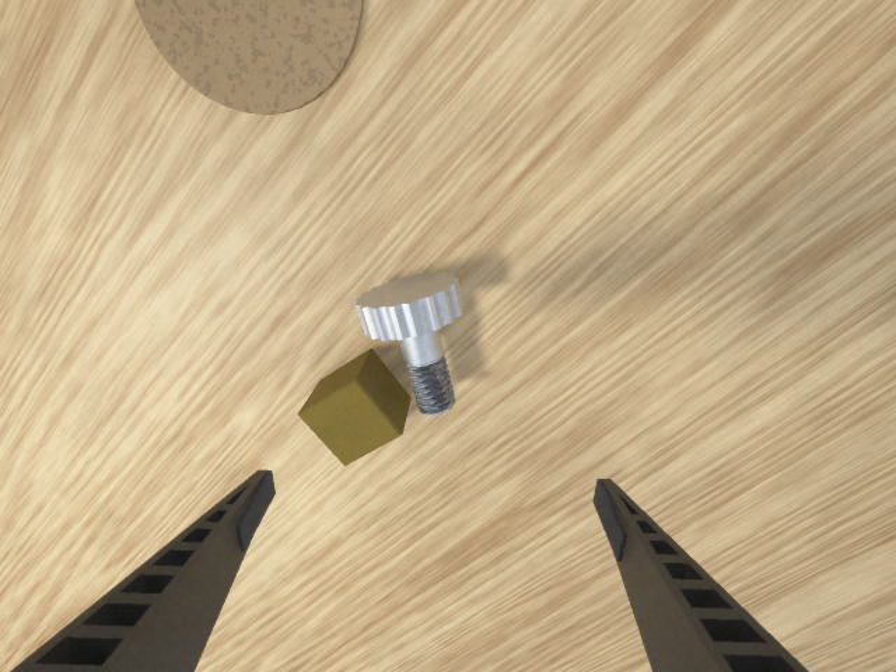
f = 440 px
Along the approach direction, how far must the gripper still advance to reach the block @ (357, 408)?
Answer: About 3.2 inches along the axis.
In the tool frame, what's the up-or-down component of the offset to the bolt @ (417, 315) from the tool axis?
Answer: Looks like 1.1 inches up.
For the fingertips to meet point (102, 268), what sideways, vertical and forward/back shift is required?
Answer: 6.9 inches left, 1.4 inches up and 4.8 inches forward from the fingertips.
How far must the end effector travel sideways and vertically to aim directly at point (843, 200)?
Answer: 7.2 inches right and 2.7 inches up should do it.
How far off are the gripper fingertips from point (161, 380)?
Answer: About 8.1 inches from point (161, 380).
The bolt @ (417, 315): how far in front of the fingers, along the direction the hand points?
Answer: The bolt @ (417, 315): 2.7 inches.
